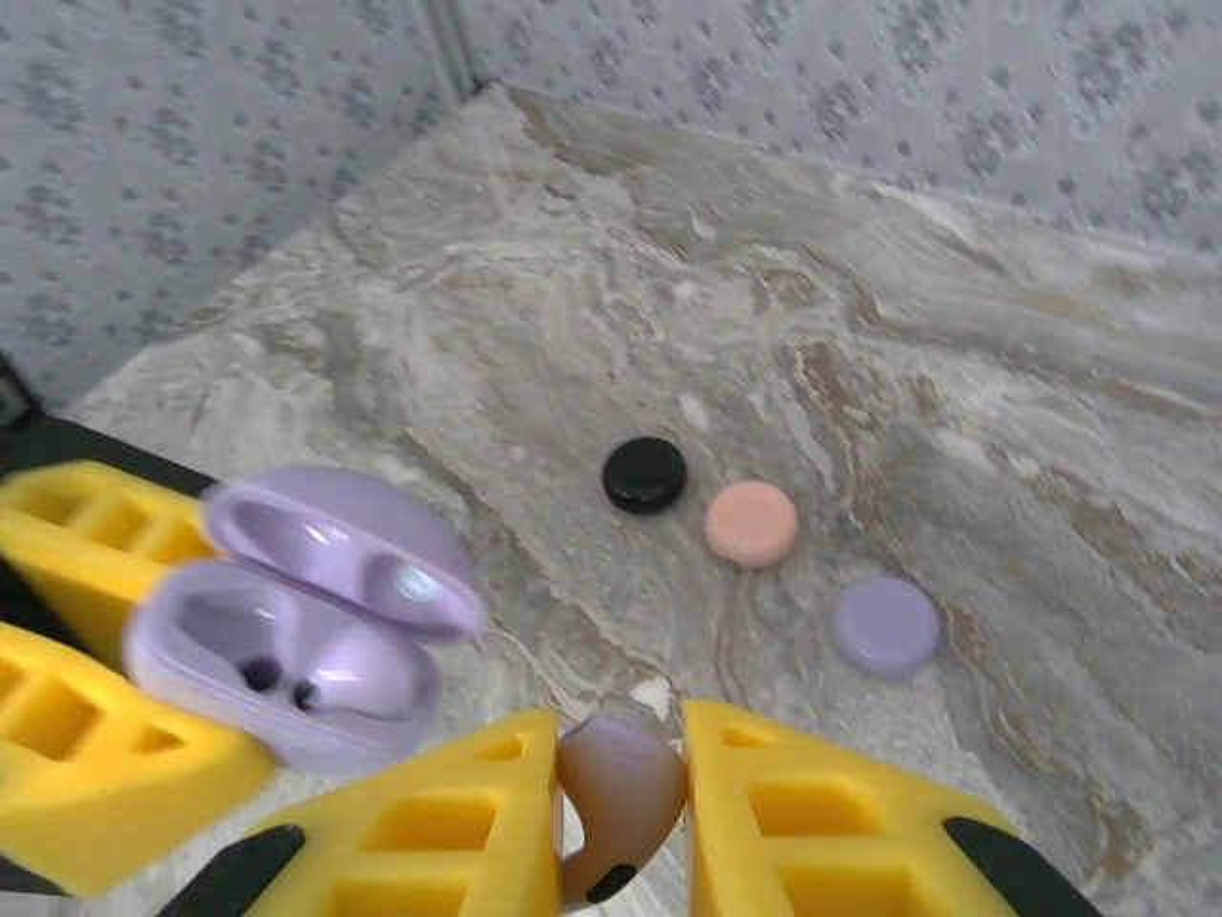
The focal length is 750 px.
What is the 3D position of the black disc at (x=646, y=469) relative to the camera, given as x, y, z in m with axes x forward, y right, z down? 0.424, 0.018, 0.007
